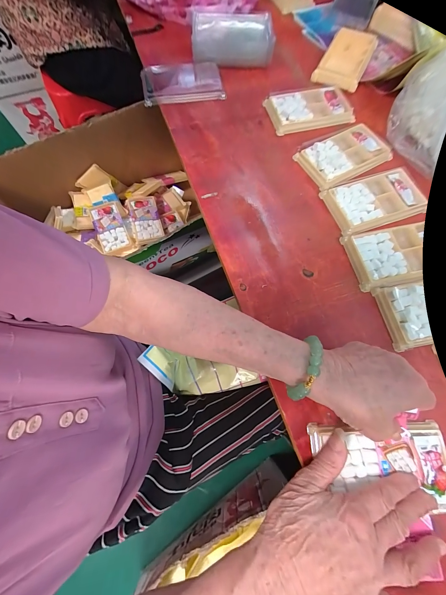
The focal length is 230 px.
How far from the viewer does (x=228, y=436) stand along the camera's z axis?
0.41m

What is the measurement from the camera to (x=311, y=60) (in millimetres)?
485

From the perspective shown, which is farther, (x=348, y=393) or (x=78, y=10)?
(x=78, y=10)

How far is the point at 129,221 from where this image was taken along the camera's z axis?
1.973 feet

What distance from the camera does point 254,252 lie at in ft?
1.02

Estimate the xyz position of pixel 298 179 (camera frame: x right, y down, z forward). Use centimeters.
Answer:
(11.5, -18.1, 35.9)

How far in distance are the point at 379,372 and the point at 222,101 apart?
1.565 feet

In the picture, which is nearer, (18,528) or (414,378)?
(18,528)

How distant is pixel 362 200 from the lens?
0.33 m

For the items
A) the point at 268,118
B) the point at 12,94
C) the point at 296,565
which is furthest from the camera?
the point at 12,94

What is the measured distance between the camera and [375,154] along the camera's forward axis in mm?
366

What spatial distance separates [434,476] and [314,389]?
0.539 ft

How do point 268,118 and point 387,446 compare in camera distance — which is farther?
point 268,118

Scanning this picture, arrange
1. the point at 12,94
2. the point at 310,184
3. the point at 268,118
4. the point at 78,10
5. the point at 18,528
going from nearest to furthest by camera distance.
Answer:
the point at 18,528 < the point at 310,184 < the point at 268,118 < the point at 78,10 < the point at 12,94

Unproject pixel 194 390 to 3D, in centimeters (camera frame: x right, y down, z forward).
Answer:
(-5.2, 17.1, 43.3)

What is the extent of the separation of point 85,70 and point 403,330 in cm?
100.1

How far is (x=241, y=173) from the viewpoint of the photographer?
1.172ft

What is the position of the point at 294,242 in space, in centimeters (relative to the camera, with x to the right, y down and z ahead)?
(9.9, -7.6, 32.5)

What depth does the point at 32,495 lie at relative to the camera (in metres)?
0.17

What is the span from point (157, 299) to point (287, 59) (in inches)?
20.25

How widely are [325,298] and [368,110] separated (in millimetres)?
413

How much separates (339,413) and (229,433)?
27.2 cm

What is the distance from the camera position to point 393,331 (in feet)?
0.92
